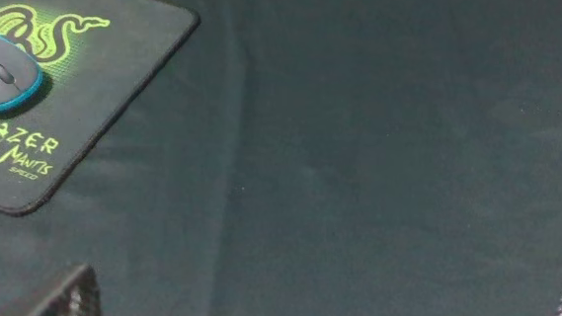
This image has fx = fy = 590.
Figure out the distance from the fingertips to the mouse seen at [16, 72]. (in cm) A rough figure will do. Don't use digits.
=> forty-four centimetres
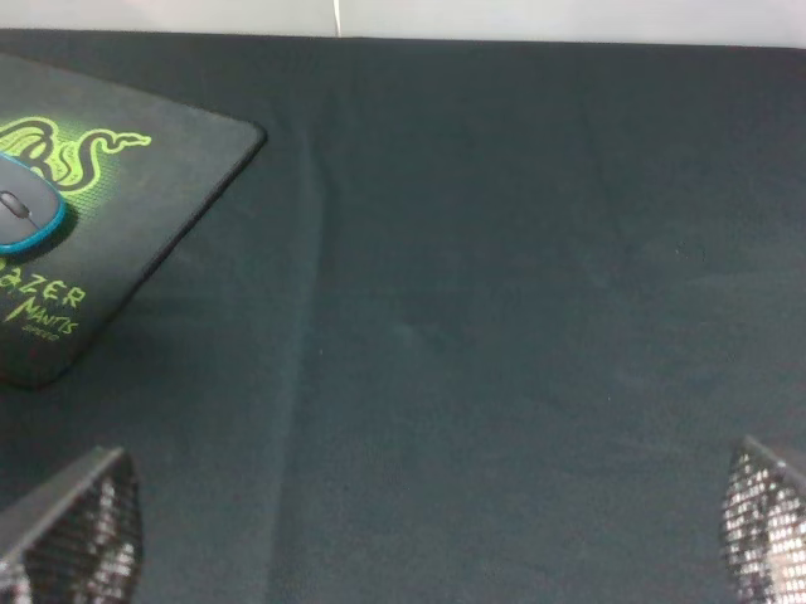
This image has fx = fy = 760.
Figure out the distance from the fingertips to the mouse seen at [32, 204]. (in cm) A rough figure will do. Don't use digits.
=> forty-four centimetres
